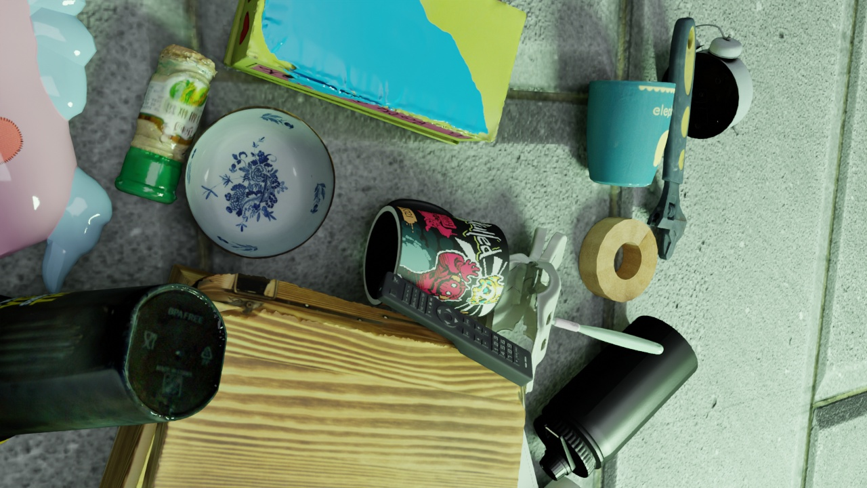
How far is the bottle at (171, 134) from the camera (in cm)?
45.2
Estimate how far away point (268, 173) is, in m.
0.46
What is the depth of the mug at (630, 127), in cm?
65.6
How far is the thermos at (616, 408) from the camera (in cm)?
68.2
